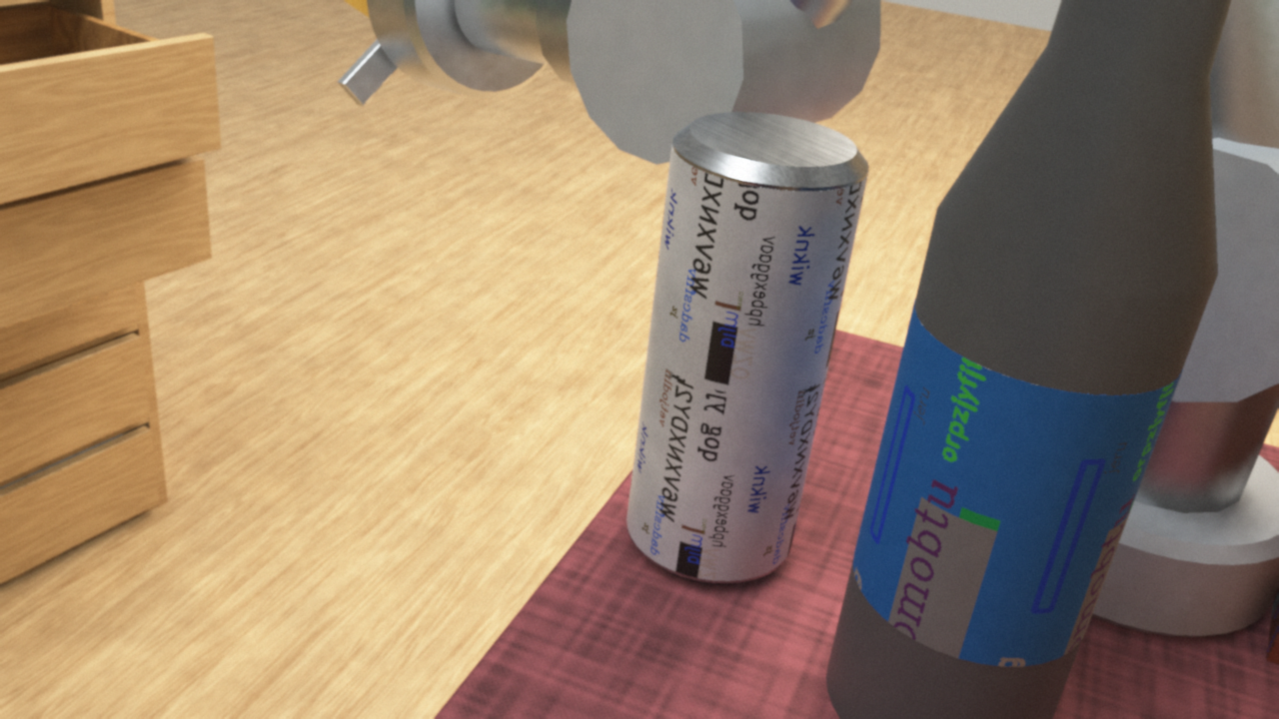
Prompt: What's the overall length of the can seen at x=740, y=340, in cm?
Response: 13.8

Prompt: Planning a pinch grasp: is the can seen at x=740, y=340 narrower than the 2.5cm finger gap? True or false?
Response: False.

